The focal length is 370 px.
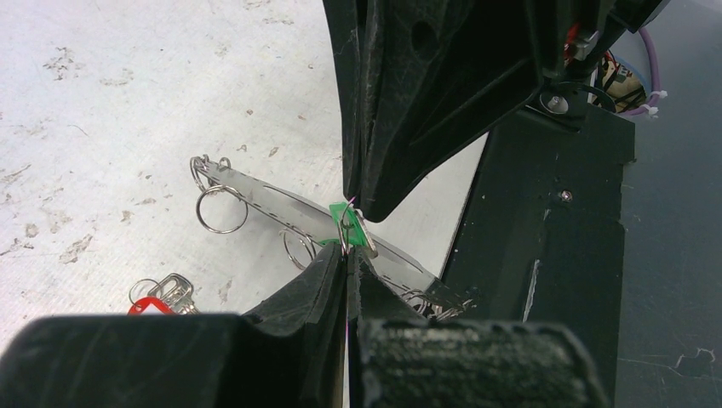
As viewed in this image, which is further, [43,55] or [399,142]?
[43,55]

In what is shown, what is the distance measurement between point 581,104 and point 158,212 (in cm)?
40.1

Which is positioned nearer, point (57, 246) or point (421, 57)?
point (421, 57)

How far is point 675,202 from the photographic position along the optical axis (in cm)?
33.8

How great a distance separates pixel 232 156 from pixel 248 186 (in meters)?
0.039

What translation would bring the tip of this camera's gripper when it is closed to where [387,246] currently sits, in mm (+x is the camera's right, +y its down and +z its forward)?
(26, 10, 120)

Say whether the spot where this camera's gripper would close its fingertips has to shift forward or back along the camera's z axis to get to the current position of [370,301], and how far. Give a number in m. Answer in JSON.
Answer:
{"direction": "back", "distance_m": 0.063}

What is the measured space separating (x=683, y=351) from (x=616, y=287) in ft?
0.198

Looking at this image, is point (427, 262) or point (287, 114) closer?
point (427, 262)

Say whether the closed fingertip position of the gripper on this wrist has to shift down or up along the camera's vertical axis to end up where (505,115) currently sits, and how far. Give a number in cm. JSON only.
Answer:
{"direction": "up", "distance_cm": 5.1}

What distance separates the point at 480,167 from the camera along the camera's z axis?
322mm

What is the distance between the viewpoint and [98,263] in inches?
9.22

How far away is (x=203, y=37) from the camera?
33.9 centimetres

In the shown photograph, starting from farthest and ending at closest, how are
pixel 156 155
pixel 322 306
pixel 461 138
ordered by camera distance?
pixel 156 155 > pixel 461 138 > pixel 322 306

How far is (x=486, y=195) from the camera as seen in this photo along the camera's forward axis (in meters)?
0.307

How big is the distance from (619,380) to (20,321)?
0.384 meters

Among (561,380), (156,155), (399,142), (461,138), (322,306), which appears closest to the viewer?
(561,380)

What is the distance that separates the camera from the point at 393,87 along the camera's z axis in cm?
10.2

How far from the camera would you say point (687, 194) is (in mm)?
346

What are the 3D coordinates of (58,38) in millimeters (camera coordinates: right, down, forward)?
(-258, -146, 312)

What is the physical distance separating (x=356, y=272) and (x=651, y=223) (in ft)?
1.105

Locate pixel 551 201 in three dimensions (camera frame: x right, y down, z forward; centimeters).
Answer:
(16.6, -0.6, 31.5)

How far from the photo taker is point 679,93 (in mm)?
416

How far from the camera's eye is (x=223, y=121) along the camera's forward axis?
0.300m

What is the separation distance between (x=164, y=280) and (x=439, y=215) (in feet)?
0.660

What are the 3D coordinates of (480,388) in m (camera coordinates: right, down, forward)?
(0.010, 0.014, 0.029)

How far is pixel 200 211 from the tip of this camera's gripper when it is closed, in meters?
0.156
